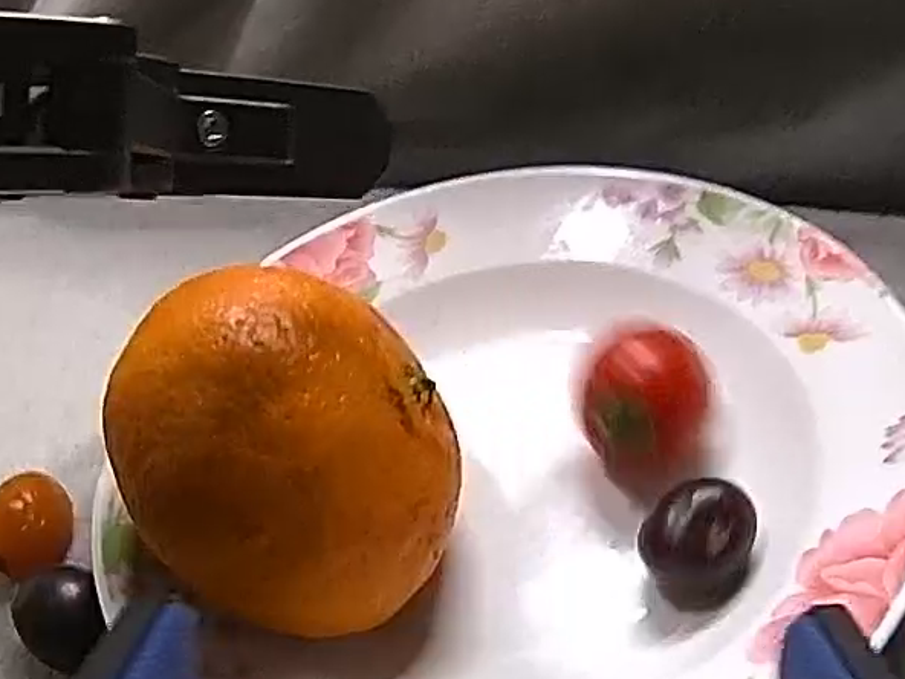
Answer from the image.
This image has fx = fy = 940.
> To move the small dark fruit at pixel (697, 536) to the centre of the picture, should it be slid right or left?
left
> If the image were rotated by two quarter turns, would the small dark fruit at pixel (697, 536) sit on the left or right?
left
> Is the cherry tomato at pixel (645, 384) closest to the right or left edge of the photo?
right
